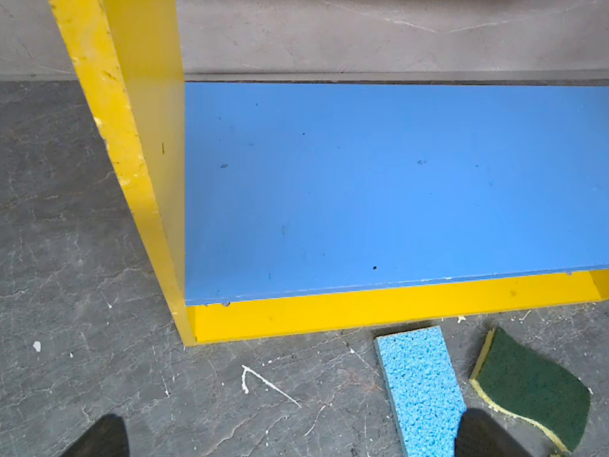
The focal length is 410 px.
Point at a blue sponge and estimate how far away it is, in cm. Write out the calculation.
Pixel: (414, 354)
Opposite edges: (393, 406), (459, 388)
Size in pixels = sqrt((459 - 393)**2 + (406 - 388)**2) = 68 px
True size ~ 7.4 cm
Distance from the camera = focal length * true size / size in pixels = 410 * 7.4 / 68 = 44.6 cm
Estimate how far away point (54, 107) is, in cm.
52.8
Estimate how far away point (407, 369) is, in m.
0.426
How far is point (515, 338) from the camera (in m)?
0.476
